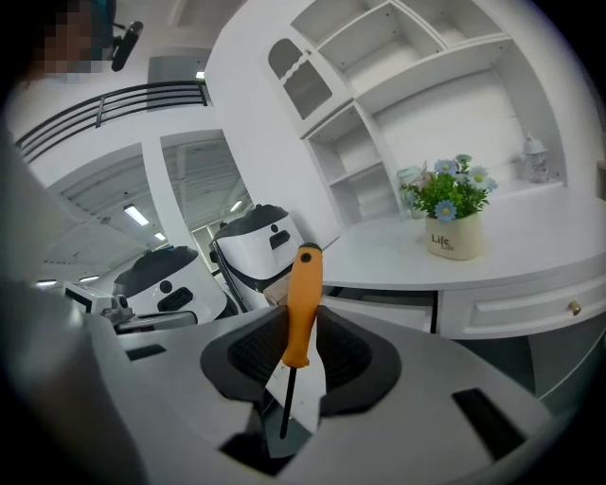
**Give a pixel on the orange-handled screwdriver, and its distance along the optical axis in centimeters.**
(304, 293), 10.4 centimeters

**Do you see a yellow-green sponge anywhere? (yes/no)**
no

**i need the depth for the spot at pixel (299, 351)**
roughly 9.3 centimeters

